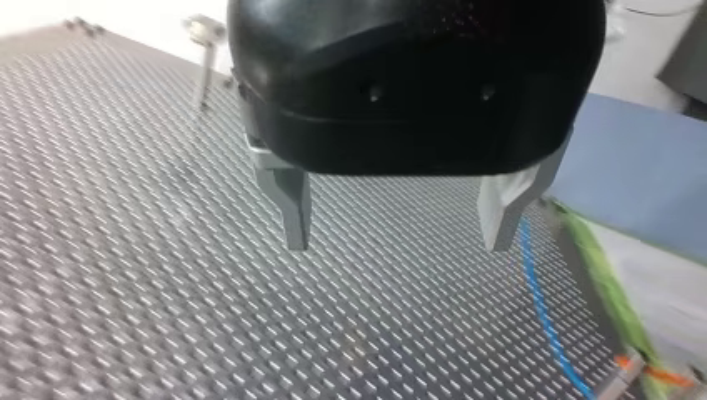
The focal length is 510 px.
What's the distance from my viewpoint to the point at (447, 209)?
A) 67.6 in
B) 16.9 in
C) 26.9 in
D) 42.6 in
C
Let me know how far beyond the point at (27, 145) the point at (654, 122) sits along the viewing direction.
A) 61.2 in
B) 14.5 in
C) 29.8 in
B
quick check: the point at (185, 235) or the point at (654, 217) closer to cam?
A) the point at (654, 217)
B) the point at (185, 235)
B
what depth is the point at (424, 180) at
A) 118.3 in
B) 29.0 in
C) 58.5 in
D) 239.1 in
B
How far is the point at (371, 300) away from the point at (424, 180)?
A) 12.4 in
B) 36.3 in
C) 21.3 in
A
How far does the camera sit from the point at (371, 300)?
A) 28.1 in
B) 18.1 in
B
